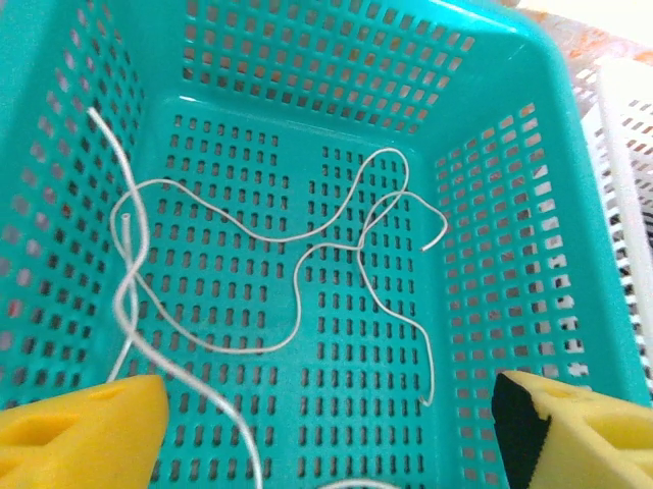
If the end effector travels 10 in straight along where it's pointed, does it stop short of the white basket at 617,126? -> No
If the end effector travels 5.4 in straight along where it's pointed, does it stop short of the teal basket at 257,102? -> Yes
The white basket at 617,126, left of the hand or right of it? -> That's right.
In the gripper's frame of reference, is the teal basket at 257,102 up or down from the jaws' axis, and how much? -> It's 1.6 in up.
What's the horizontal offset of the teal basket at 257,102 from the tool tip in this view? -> Looks like 1.9 in left.
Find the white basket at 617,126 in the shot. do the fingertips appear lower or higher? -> The fingertips are lower in the shot.
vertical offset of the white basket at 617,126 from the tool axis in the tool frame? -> Go 1.3 in up.
